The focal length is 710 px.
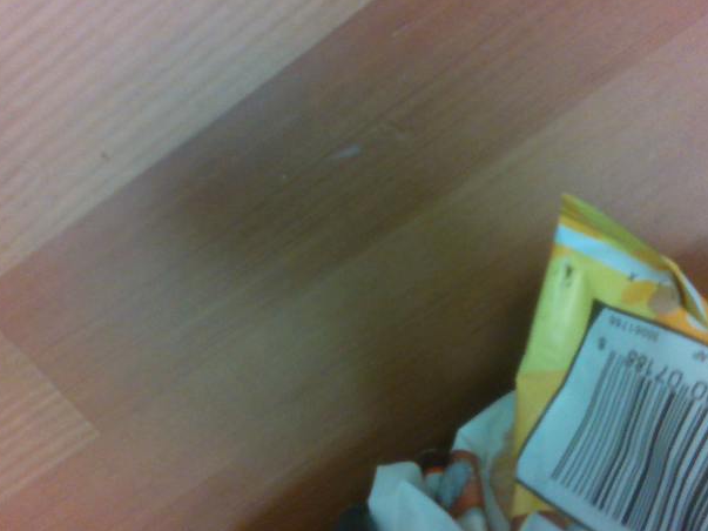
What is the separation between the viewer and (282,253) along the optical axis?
0.492 ft

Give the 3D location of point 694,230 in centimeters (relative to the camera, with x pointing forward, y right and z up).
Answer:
(15.5, 7.4, 0.8)

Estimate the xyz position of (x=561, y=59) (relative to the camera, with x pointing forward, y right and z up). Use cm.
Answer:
(14.3, 4.2, 4.1)

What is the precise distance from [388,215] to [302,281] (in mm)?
23

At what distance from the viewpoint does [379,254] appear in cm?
15.2

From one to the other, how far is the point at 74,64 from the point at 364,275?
7.0 cm

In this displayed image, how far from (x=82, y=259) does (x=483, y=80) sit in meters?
0.089

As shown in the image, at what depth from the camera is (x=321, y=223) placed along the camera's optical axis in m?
0.149

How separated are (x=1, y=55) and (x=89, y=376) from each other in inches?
2.64

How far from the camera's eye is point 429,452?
0.164 metres

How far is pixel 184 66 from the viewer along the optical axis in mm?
138

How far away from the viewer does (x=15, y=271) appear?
0.484 feet

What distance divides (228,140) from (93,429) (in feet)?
0.233

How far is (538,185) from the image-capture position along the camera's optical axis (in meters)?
0.150

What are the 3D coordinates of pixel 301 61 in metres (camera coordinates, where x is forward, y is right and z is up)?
(0.139, -0.010, 0.040)

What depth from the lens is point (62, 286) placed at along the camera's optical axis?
0.149 m

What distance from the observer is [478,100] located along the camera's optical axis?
0.144m
